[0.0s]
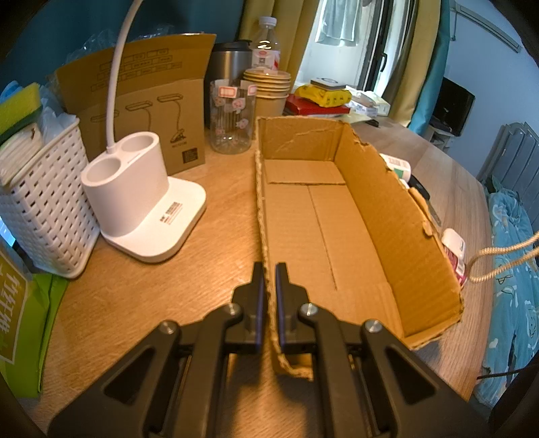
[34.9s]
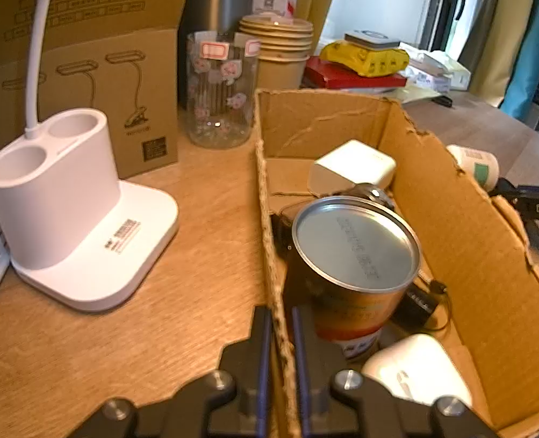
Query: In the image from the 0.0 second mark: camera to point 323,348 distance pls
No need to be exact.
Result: I'd estimate 6 cm.
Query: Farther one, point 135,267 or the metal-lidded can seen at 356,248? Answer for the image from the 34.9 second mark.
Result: Probably point 135,267.
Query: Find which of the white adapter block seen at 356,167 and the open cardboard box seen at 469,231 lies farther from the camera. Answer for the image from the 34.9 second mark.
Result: The white adapter block, I'd say.
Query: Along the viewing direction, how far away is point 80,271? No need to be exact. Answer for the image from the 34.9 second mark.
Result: The camera is 16 cm from point 80,271.
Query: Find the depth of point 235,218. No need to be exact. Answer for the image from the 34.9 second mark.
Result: Depth: 23 cm.
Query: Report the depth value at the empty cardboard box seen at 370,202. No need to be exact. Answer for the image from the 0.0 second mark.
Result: 20 cm or so.
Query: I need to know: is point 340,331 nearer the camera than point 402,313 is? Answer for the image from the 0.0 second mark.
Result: Yes.
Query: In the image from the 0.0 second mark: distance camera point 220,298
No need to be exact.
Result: That's 15 cm.
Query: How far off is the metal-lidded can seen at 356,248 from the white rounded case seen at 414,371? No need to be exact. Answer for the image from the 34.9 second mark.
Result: About 6 cm, straight-line.
